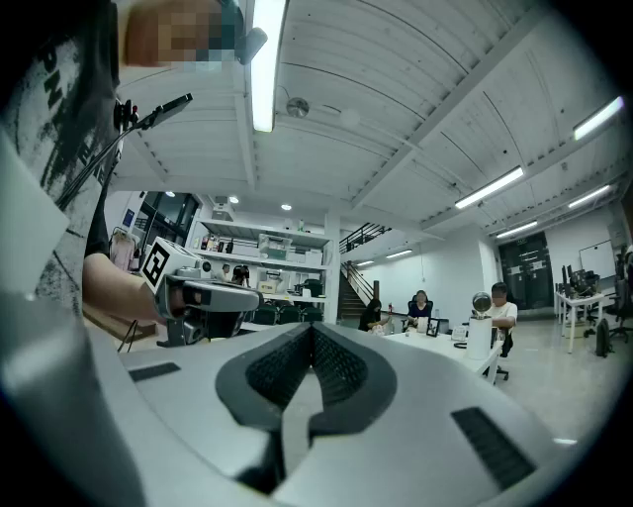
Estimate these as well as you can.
less depth (pixel (422, 311) vs pixel (401, 267)): pixel (422, 311)
pixel (401, 267) ↔ pixel (348, 300) distance: 2.43 meters
farther object (pixel (348, 300) | pixel (349, 175)): pixel (348, 300)
pixel (204, 132) camera depth: 1.43 meters
